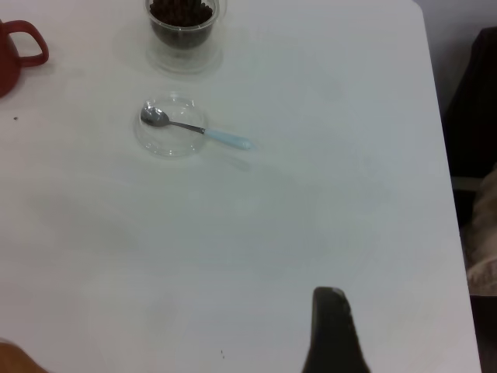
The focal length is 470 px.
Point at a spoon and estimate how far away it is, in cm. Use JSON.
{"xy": [152, 116], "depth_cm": 55.6}
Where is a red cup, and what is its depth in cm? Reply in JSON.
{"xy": [11, 62], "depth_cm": 53.4}
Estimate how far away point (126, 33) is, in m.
0.617
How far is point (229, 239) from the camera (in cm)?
49.5
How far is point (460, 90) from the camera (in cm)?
93.6
